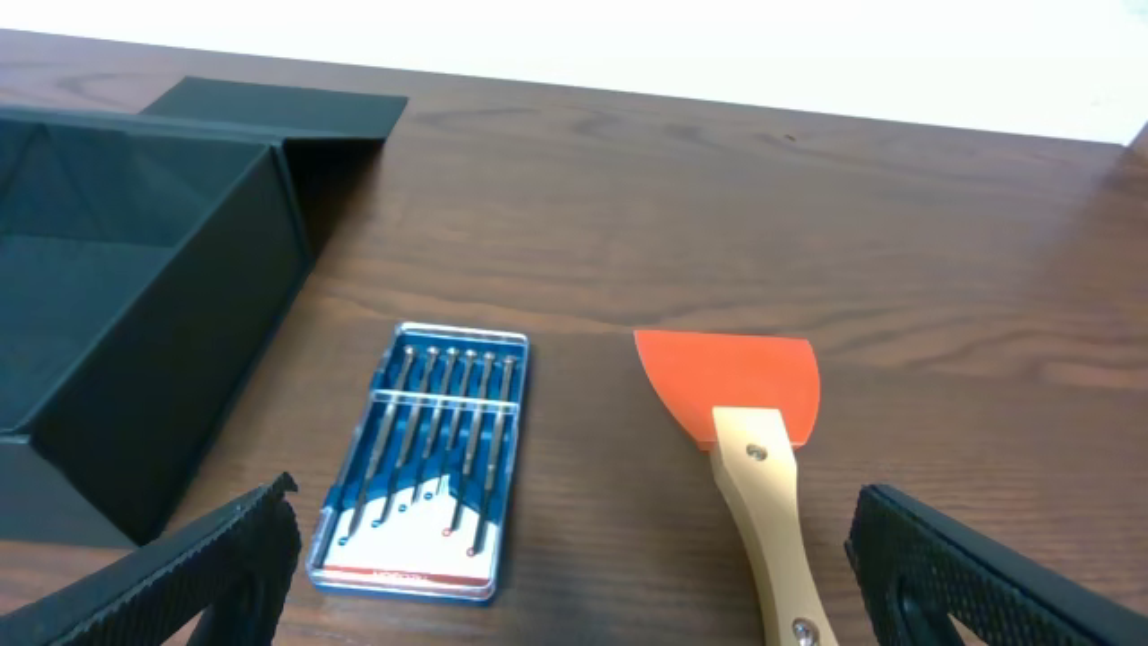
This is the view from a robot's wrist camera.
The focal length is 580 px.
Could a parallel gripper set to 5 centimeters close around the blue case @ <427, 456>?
No.

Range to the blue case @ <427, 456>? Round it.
Roughly 26 centimeters.

